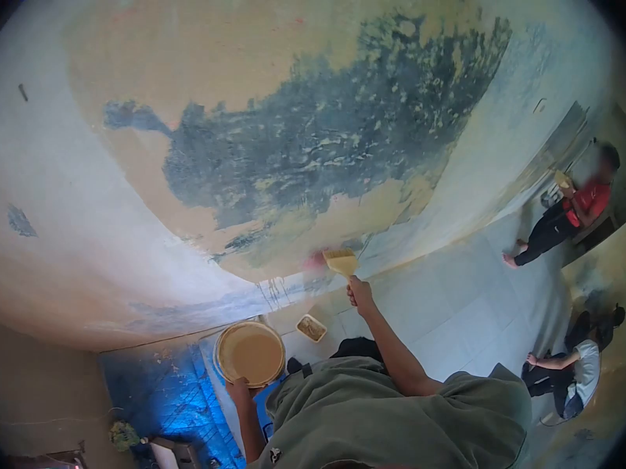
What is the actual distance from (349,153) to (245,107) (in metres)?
0.245

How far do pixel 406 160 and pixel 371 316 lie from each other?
0.398 metres

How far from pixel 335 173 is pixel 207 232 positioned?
1.054 feet

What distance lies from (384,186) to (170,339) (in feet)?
5.034

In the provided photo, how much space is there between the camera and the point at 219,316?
1.152m

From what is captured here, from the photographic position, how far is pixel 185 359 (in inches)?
48.28

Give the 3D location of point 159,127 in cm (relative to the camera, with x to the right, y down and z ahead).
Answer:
(-21.7, -15.5, 26.7)

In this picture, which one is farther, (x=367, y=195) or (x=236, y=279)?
(x=236, y=279)

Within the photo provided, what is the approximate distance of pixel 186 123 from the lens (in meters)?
0.285

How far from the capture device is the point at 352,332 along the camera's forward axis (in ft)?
4.448

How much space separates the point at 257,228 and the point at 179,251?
213mm

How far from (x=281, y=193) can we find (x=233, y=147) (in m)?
0.173

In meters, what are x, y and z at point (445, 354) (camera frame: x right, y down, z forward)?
(0.923, 0.826, 1.333)

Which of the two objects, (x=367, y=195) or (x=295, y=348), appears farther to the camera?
(x=295, y=348)

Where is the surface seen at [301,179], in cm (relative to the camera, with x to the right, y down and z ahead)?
(-2.3, -11.5, 49.6)

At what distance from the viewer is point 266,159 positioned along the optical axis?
0.413 meters

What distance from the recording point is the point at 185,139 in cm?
30.7

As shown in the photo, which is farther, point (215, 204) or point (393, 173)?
point (393, 173)

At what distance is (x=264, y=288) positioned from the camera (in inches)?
39.74

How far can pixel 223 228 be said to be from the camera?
54.1cm

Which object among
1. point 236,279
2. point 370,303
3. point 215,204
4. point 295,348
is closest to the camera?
point 215,204

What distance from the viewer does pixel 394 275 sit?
5.413 feet

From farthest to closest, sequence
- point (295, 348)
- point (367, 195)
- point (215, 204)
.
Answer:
point (295, 348)
point (367, 195)
point (215, 204)
